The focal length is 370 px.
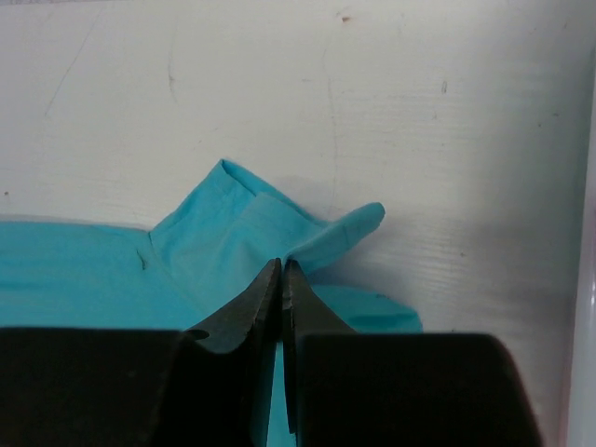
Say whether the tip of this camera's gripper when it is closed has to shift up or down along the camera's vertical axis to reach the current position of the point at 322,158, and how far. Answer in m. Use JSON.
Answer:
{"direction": "up", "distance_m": 0.063}

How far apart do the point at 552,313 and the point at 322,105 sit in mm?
184

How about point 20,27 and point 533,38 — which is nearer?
point 533,38

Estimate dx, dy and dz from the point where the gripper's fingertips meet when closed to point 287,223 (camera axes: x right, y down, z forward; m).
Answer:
(-0.001, -0.020, 0.083)

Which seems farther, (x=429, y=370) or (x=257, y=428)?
(x=257, y=428)

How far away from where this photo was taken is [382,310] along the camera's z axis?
0.219 metres

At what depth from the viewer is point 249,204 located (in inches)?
9.56

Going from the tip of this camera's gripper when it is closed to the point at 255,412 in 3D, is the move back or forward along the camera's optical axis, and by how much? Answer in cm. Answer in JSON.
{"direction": "back", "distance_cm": 8.3}

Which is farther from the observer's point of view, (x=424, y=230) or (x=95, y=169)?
(x=95, y=169)

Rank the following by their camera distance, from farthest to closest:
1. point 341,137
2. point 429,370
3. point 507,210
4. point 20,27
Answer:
1. point 20,27
2. point 341,137
3. point 507,210
4. point 429,370

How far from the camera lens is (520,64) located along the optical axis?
214mm

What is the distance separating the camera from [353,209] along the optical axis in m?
0.231

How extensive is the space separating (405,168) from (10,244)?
313mm

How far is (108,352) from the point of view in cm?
3.3

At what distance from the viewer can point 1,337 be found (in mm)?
34

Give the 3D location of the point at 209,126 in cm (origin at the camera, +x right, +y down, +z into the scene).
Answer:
(-6.3, -7.4, 26.1)

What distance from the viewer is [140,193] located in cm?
27.1

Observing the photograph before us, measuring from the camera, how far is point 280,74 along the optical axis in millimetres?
251

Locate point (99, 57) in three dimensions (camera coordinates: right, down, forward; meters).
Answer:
(-0.161, -0.139, 0.291)

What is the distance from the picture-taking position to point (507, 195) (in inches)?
8.27

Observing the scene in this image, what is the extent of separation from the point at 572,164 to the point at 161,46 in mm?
289

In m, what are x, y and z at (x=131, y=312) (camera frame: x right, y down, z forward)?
(-0.122, 0.061, 0.265)

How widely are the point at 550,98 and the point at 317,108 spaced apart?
138 mm

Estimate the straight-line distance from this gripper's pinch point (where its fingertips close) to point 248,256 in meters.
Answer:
0.089

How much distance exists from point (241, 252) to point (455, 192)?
0.137 meters

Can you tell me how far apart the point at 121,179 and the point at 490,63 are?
0.265 metres

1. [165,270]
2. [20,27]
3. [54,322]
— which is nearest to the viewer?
[165,270]
